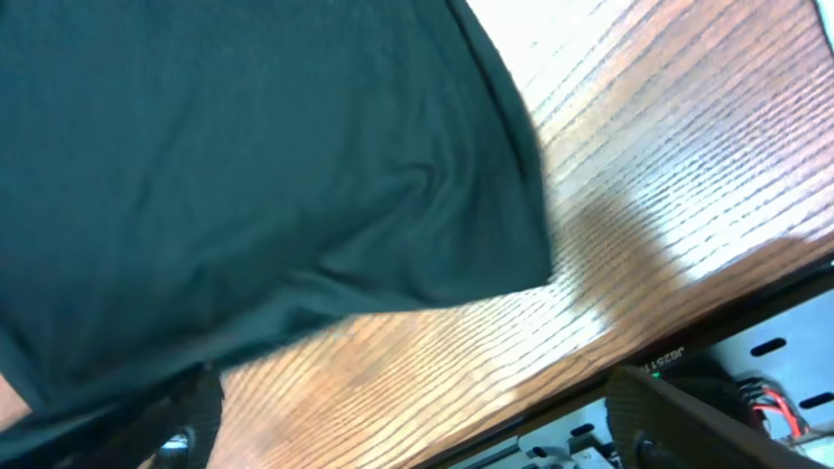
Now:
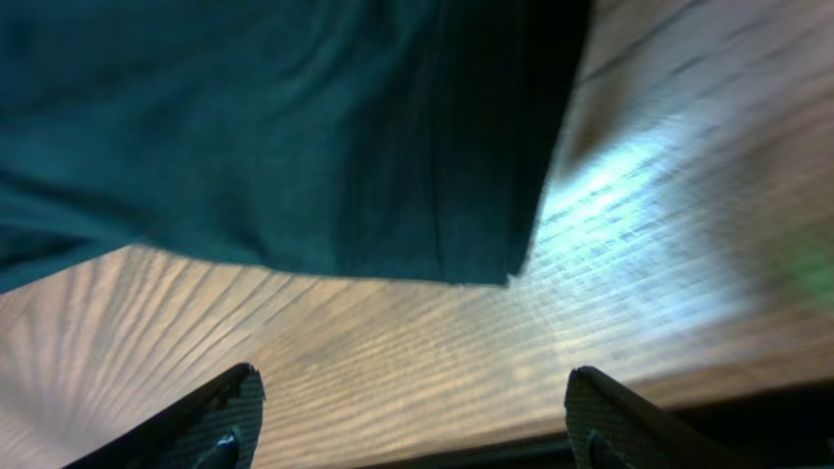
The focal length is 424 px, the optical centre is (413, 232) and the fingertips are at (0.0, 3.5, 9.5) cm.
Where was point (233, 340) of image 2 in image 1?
[310, 374]
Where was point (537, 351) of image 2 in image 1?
[483, 356]
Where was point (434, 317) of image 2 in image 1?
[425, 341]
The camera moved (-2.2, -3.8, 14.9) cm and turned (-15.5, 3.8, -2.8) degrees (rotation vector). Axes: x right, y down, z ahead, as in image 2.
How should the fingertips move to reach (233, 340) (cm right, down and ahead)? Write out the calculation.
In image 1: (310, 374)
Lens distortion: small
With the camera's turn undone = (310, 374) rotated by (15.5, -3.8, 2.8) degrees = (282, 250)
Parallax in y = 250 - 340 = -90 px
Pixels from centre = 250 - 232 = 18 px
Depth = (focal length * move down - pixels from centre * move ahead) / parallax = (424 * (-3.8) - 18 * 14.9) / (-90) = (-1611.2 - 268.2) / (-90) = -1879.4 / (-90) = 20.9 cm
Right of the camera = (x - centre x) * depth / focal length = (233 - 413) * 20.9 / 424 = -8.9 cm
Down from the camera = (y - centre y) * depth / focal length = (340 - 232) * 20.9 / 424 = 5.3 cm
Offset = (right, down, depth) - fingertips = (-8.9, 5.3, 20.9) - (0.0, 3.5, 9.5) = (-8.9, 1.8, 11.4) cm
Between the fingers? no
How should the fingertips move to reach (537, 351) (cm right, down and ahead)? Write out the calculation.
In image 1: (483, 356)
Lens distortion: small
With the camera's turn undone = (483, 356) rotated by (15.5, -3.8, 2.8) degrees = (449, 240)
Parallax in y = 240 - 351 = -111 px
Pixels from centre = 240 - 232 = 8 px
Depth = (focal length * move down - pixels from centre * move ahead) / parallax = (424 * (-3.8) - 8 * 14.9) / (-111) = (-1611.2 - 119.2) / (-111) = -1730.4 / (-111) = 15.6 cm
Right of the camera = (x - centre x) * depth / focal length = (537 - 413) * 15.6 / 424 = 4.6 cm
Down from the camera = (y - centre y) * depth / focal length = (351 - 232) * 15.6 / 424 = 4.4 cm
Offset = (right, down, depth) - fingertips = (4.6, 4.4, 15.6) - (0.0, 3.5, 9.5) = (4.6, 0.9, 6.1) cm
Between the fingers? no
